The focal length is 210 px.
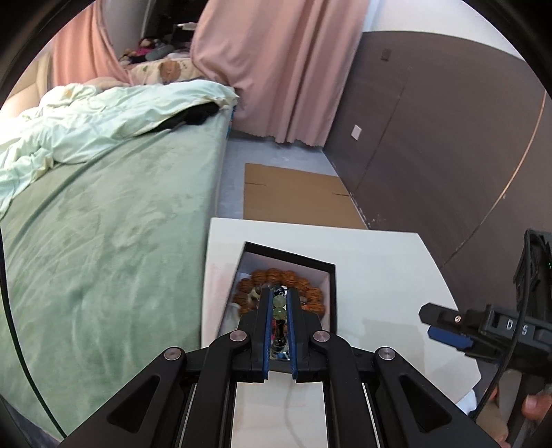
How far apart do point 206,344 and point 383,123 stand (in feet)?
4.163

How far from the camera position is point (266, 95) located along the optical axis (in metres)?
1.260

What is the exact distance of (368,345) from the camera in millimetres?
229

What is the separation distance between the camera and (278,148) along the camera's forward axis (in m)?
1.586

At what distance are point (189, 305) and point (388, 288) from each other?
0.945 ft

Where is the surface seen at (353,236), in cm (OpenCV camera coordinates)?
(13.4, -0.6, 36.1)

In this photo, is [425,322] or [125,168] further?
[125,168]

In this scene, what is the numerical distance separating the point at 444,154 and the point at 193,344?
3.188ft

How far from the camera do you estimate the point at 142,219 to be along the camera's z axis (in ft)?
0.928

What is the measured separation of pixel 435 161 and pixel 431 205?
0.626ft

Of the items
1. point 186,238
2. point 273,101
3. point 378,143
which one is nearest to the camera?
point 186,238

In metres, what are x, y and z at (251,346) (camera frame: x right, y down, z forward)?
(-0.010, 0.041, 0.073)

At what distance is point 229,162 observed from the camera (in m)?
1.296

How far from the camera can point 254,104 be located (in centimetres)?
130.5

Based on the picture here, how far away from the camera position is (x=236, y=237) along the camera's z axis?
0.302 meters

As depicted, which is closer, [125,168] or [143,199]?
[143,199]

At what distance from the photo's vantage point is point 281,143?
1666 mm

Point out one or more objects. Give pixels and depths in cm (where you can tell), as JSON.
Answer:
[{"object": "brown bead bracelet", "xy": [286, 277]}, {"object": "black box", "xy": [331, 296], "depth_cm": 20.8}, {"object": "bed", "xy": [104, 241], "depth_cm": 23.5}]
